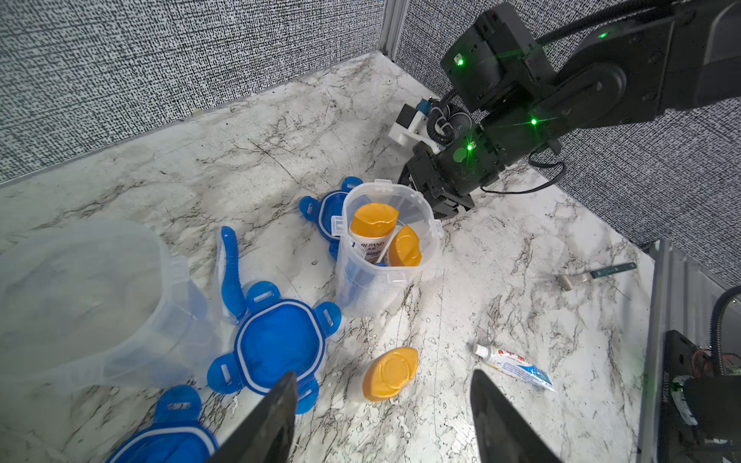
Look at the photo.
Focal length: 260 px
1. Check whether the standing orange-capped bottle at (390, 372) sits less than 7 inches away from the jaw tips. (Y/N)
Y
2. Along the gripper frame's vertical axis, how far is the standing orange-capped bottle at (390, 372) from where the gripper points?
2.4 inches down
